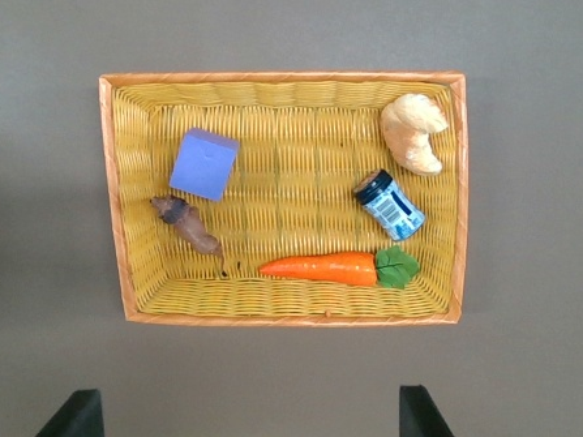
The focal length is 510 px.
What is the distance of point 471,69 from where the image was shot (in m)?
0.585

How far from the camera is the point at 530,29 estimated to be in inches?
22.65

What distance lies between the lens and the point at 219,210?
0.617 m

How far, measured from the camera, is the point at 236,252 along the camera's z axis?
63.0cm

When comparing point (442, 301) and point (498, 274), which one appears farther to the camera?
point (498, 274)

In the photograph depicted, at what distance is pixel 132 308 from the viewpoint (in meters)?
0.582

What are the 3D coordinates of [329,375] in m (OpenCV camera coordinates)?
(0.049, 0.205, 0.665)

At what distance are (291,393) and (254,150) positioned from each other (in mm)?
323

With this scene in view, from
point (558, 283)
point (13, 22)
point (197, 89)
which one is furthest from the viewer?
point (558, 283)

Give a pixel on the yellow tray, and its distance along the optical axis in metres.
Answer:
(118, 209), 0.557 metres

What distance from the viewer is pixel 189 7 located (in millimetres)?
574

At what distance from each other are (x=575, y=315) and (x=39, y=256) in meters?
0.686

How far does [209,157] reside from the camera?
54.6 centimetres

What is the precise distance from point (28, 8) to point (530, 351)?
748 millimetres

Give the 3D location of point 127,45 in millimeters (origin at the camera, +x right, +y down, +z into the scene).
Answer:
(-192, -203, 583)

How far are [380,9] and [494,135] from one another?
0.200 meters

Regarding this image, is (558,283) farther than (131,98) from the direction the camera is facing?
Yes

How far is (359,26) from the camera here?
57.7cm
